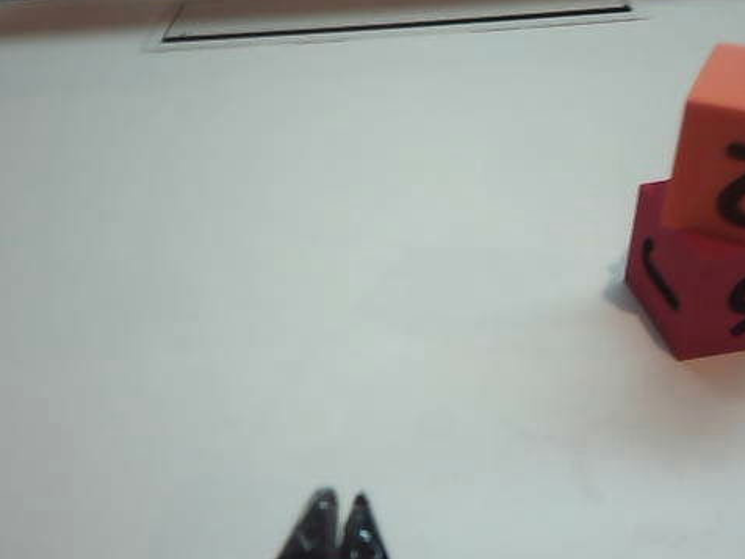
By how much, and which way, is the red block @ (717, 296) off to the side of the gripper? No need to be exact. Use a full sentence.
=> The lateral shift required before the jaws line up with the red block @ (717, 296) is 12 centimeters to the right.
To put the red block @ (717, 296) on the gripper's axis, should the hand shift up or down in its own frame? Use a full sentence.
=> In the gripper frame, pointing straight at the red block @ (717, 296) requires the gripper to move down.
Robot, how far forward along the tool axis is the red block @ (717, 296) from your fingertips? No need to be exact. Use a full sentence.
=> The gripper's remaining advance to be level with the red block @ (717, 296) is 15 centimeters.
